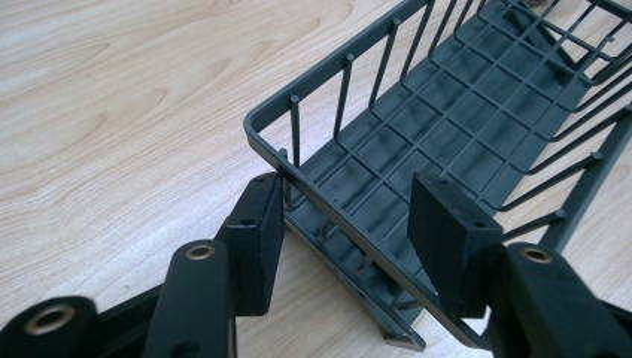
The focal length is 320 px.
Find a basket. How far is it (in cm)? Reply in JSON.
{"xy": [492, 108], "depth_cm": 21.4}
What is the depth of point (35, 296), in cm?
17.0
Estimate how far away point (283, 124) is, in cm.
22.2
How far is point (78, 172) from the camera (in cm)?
20.0
